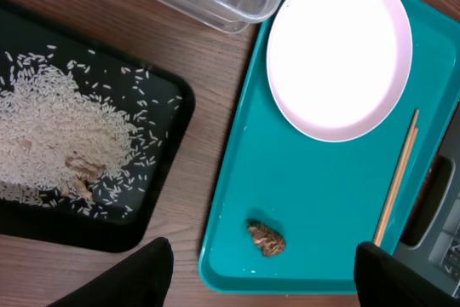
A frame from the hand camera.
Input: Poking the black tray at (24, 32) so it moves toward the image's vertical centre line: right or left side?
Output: left
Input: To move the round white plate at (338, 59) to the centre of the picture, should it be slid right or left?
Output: left
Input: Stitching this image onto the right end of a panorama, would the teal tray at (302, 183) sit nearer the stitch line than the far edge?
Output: no
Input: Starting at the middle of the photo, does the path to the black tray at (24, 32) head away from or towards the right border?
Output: away from
